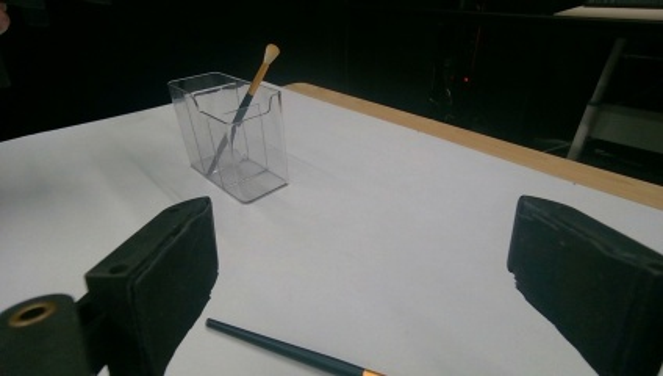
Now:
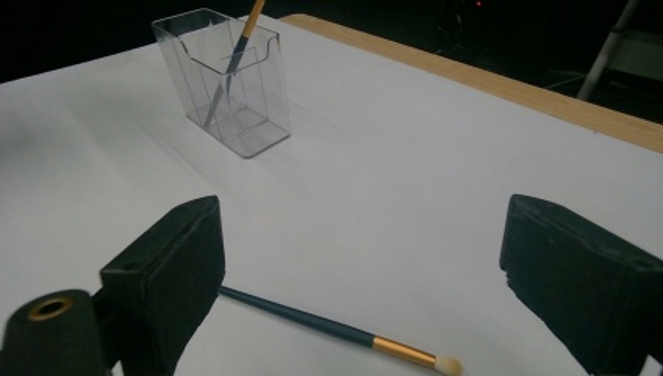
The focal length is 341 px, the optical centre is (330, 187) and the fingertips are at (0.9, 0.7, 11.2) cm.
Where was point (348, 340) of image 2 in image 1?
[337, 373]
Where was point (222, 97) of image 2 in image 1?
[226, 149]
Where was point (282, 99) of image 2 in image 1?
[281, 152]
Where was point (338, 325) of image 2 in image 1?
[326, 358]
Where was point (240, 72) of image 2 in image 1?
[244, 124]
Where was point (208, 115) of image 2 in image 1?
[212, 164]
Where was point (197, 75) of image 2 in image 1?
[205, 127]
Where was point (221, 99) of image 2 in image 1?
[225, 150]
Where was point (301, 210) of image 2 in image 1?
[294, 250]
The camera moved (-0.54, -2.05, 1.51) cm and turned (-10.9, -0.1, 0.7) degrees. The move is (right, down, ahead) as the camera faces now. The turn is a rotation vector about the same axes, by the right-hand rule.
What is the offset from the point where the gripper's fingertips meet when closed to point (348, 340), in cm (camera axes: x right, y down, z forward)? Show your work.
In image 1: (337, 373)
Lens distortion: small
With the camera's turn undone = (337, 373) rotated by (10.9, 0.1, -0.7) degrees = (339, 296)
Shift in y = 296 - 340 = -44 px
Pixels from centre = 296 - 187 = 109 px
Depth = (focal length * move down - pixels from centre * move ahead) / shift = (341 * (-2.05) - 109 * 1.51) / (-44) = (-699.05 - 164.59) / (-44) = -863.64 / (-44) = 19.6 cm
Right of the camera = (x - centre x) * depth / focal length = (348 - 330) * 19.6 / 341 = 1.0 cm
Down from the camera = (y - centre y) * depth / focal length = (340 - 187) * 19.6 / 341 = 8.8 cm
From the fingertips = (right, down, depth) - fingertips = (1.0, 8.8, 19.6) - (0.9, 0.7, 11.2) = (0.1, 8.1, 8.4) cm
Between the fingers? no
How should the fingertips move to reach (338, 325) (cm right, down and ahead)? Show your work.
In image 1: (326, 358)
Lens distortion: small
With the camera's turn undone = (326, 358) rotated by (10.9, 0.1, -0.7) degrees = (328, 283)
Shift in y = 283 - 325 = -42 px
Pixels from centre = 283 - 187 = 96 px
Depth = (focal length * move down - pixels from centre * move ahead) / shift = (341 * (-2.05) - 96 * 1.51) / (-42) = (-699.05 - 144.96) / (-42) = -844.01 / (-42) = 20.1 cm
Right of the camera = (x - centre x) * depth / focal length = (338 - 330) * 20.1 / 341 = 0.5 cm
Down from the camera = (y - centre y) * depth / focal length = (325 - 187) * 20.1 / 341 = 8.1 cm
From the fingertips = (right, down, depth) - fingertips = (0.5, 8.1, 20.1) - (0.9, 0.7, 11.2) = (-0.4, 7.4, 8.9) cm
Between the fingers? no
